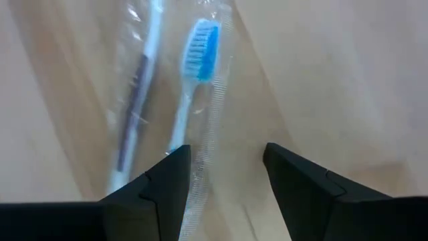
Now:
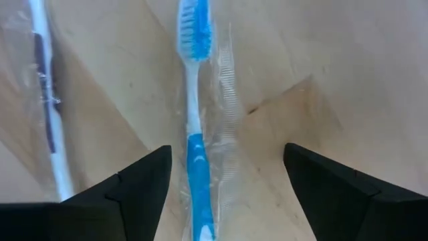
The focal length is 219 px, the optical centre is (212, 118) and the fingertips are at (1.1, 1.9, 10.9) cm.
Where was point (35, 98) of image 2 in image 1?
[122, 111]
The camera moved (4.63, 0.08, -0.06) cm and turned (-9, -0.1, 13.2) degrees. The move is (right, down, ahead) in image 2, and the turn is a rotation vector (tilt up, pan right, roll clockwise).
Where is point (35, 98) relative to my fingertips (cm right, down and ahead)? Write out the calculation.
Same point in image 1: (122, 111)
Lens distortion: small
Corrected for the turn = (122, 111) rotated by (9, 0.1, -13.2) degrees = (118, 98)
Disparity in x = 118 - 35 = 83 px
Pixels from centre = 118 - 212 = -94 px
Depth = (focal length · move right - pixels from centre · move ahead) / disparity = (219 · 4.63 - (-94) · (-0.06)) / 83 = (1013.97 - 5.64) / 83 = 1008.33 / 83 = 12.1 cm
Right of the camera ≈ -10.0 cm
Down from the camera ≈ -1.1 cm
Offset = (right, down, depth) - fingertips = (-10.0, -1.1, 12.1) - (1.1, 1.9, 10.9) = (-11.1, -3.0, 1.2) cm
Between the fingers? no
